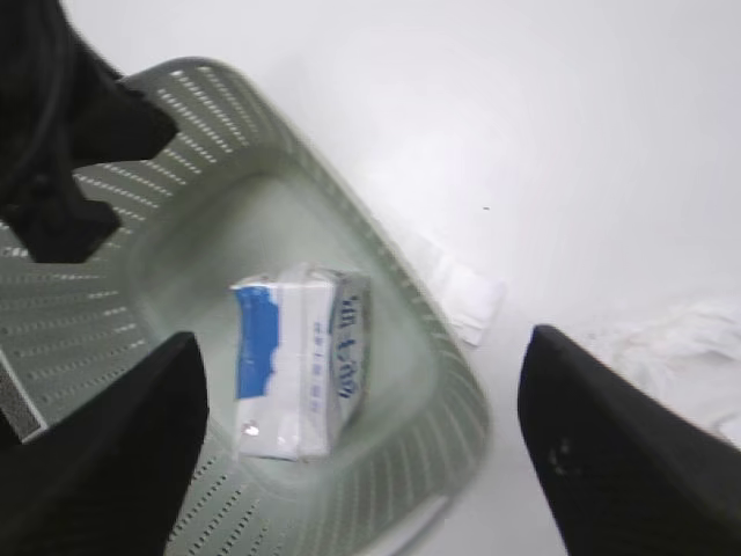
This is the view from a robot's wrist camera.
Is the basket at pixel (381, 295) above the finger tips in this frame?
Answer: Yes.
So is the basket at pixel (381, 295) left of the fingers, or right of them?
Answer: I'd say right.
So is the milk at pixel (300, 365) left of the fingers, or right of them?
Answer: I'd say left.
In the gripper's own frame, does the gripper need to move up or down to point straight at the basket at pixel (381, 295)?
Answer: You'd move down.
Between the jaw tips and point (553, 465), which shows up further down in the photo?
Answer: Point (553, 465) is further down in the photo.
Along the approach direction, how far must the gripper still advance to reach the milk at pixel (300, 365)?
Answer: Approximately 0.109 m.
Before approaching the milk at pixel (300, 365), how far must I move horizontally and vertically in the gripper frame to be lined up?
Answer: You'd move 0.028 m to the left and 0.074 m down.
